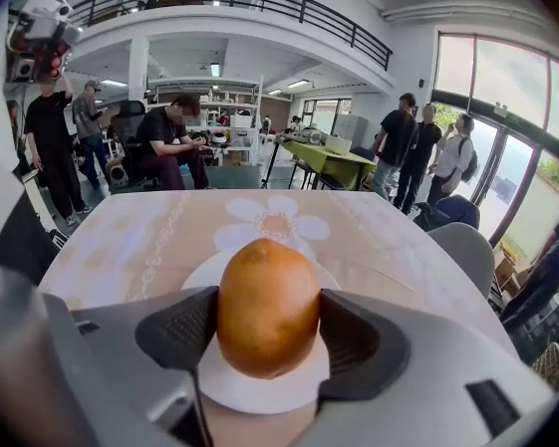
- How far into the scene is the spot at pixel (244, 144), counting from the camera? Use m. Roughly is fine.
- Approximately 2.67 m
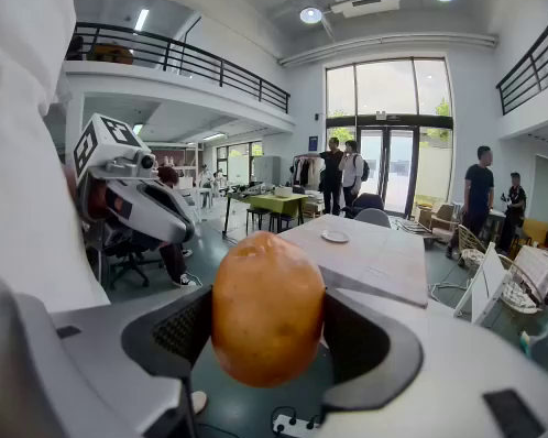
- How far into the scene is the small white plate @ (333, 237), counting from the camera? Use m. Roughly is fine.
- Approximately 0.86 m
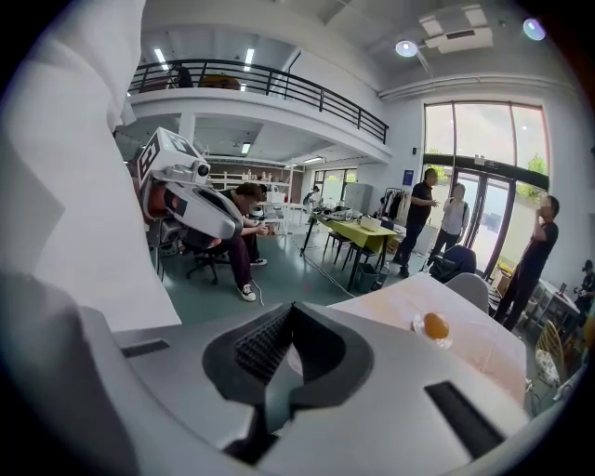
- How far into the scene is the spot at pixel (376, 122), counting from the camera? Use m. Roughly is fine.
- Approximately 3.32 m
